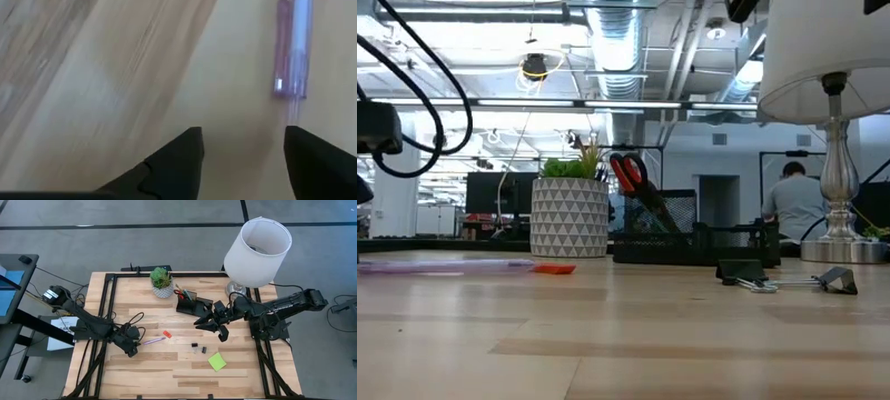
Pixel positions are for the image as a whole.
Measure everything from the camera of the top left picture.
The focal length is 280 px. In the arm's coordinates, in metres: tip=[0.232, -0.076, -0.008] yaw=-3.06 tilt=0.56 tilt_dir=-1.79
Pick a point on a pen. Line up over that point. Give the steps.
Pen: at (296, 28)
Spot straight below the gripper: (242, 140)
Error right in the image ≈ 0.024 m
Error up in the image ≈ 0.048 m
Image right, in the arm's axes = (cos(yaw), sin(yaw)) = (cos(-3.06), sin(-3.06)) = (-0.997, -0.082)
Image up, in the arm's axes = (-sin(yaw), cos(yaw)) = (0.082, -0.997)
Move = error right · image right + error up · image up = 0.024 · (-0.997, -0.082) + 0.048 · (0.082, -0.997) = (-0.020, -0.050) m
Target = tip + move = (0.232, -0.076) + (-0.020, -0.050) = (0.212, -0.126) m
Distance to move = √((-0.020)² + (-0.050)²) = 0.054 m
Lined up before the move (within 0.02 m)? 0.054 ≥ 0.02, so no
